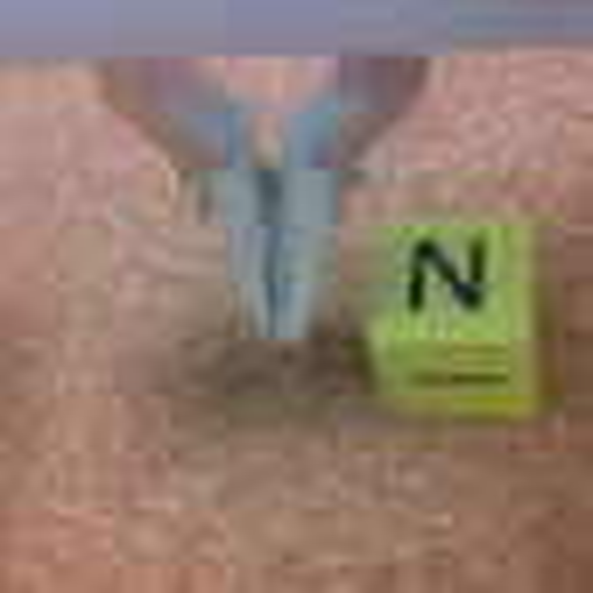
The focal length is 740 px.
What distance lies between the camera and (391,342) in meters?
0.150

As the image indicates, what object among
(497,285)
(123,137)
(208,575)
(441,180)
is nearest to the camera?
(497,285)

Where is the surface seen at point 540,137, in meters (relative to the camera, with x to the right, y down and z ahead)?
(0.071, -0.048, 0.226)

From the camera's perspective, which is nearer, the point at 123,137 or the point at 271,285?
the point at 271,285

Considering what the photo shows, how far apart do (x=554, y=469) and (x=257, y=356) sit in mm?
81

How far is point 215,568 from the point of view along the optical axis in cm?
17.4

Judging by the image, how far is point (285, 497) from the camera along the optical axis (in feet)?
0.591

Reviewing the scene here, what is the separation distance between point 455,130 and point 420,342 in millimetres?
110

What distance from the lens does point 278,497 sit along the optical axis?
18.0cm

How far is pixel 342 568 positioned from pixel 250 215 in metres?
0.082

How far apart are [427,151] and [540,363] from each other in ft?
0.272

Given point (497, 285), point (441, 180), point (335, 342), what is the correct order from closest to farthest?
point (497, 285), point (335, 342), point (441, 180)

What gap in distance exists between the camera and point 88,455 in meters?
0.199

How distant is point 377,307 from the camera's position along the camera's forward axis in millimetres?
155

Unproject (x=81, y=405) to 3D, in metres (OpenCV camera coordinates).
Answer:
(-0.062, 0.030, 0.209)

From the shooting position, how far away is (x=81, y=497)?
0.631 ft

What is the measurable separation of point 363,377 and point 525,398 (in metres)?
0.044

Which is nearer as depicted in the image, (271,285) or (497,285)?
(497,285)

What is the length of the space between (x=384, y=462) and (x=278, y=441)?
2.8 centimetres

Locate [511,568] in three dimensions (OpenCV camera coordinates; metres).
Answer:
(0.044, 0.057, 0.159)

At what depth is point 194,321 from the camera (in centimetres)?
21.6

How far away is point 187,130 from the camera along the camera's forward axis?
0.136m

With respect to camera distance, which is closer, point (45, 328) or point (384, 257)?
point (384, 257)
